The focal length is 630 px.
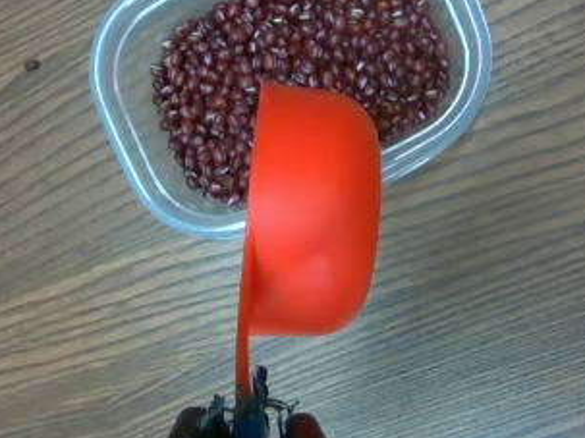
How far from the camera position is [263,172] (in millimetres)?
131

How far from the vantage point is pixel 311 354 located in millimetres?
343

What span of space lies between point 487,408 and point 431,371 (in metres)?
0.034

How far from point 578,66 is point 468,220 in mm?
91

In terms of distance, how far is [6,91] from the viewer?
350mm

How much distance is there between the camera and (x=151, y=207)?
0.876ft

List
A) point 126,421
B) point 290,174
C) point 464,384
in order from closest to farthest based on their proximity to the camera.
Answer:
point 290,174 < point 464,384 < point 126,421

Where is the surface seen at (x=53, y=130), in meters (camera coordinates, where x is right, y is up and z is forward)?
(-0.135, 0.050, 0.348)

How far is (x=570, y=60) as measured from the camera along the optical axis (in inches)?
12.10

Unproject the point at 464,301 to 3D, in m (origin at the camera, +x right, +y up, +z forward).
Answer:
(0.089, -0.043, 0.328)

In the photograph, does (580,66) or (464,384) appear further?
(464,384)

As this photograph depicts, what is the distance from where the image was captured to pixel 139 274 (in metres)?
0.351

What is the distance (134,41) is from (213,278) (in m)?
0.135

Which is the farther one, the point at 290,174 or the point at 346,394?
the point at 346,394

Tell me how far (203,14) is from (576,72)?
18.2cm

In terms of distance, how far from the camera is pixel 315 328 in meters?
0.142

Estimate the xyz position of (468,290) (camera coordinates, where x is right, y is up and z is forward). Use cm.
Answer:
(9.0, -3.7, 32.7)

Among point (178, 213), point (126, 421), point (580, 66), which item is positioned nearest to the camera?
point (178, 213)

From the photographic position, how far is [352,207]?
0.440 feet

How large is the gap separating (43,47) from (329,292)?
0.278 meters

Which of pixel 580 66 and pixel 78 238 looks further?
pixel 78 238

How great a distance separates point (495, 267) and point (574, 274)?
0.038 metres

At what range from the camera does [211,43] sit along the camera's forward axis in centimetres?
29.4
